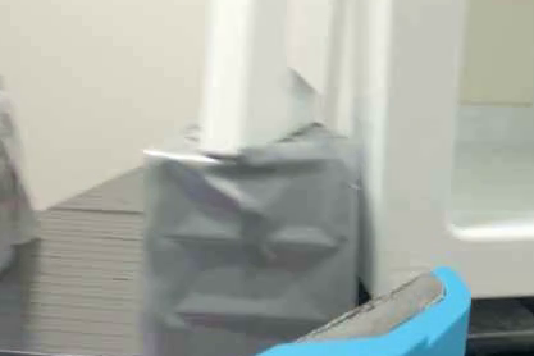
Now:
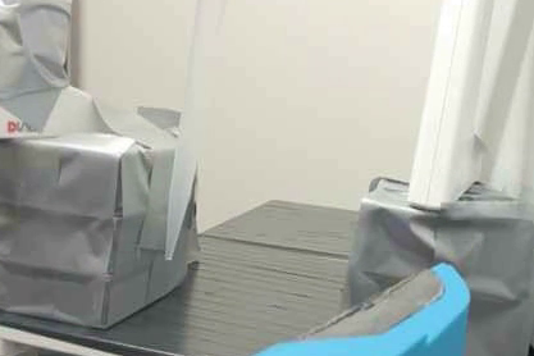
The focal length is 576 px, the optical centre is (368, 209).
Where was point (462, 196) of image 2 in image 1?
[283, 139]
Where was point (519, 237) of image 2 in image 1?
[329, 179]
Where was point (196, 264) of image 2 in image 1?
[37, 242]
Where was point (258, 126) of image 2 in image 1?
[123, 83]
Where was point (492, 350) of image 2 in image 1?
[317, 301]
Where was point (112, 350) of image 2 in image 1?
out of view
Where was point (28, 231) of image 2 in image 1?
out of view
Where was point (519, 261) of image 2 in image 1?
[333, 205]
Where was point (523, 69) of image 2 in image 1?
out of view
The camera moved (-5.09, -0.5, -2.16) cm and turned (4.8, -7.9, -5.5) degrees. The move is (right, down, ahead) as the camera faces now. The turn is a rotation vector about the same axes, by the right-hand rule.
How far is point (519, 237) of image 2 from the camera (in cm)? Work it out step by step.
Same point in image 1: (329, 179)
Lens distortion: small
With the camera's turn undone = (329, 179) rotated by (-4.8, 7.9, 5.5) degrees = (409, 228)
Shift in x = 409 - 519 = -110 px
Pixels from centre = 409 - 368 = 41 px
Depth = (focal length * move right - pixels from centre * move ahead) / shift = (576 * (-5.09) - 41 * (-2.16)) / (-110) = (-2931.84 - (-88.56)) / (-110) = -2843.28 / (-110) = 25.8 cm
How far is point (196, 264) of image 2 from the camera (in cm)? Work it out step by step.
Same point in image 1: (37, 242)
Lens distortion: small
With the camera's turn undone = (37, 242) rotated by (-4.8, 7.9, 5.5) degrees = (130, 261)
Shift in x = 130 - 196 = -66 px
Pixels from centre = 130 - 368 = -238 px
Depth = (focal length * move right - pixels from centre * move ahead) / shift = (576 * (-5.09) - (-238) * (-2.16)) / (-66) = (-2931.84 - 514.08) / (-66) = -3445.92 / (-66) = 52.2 cm
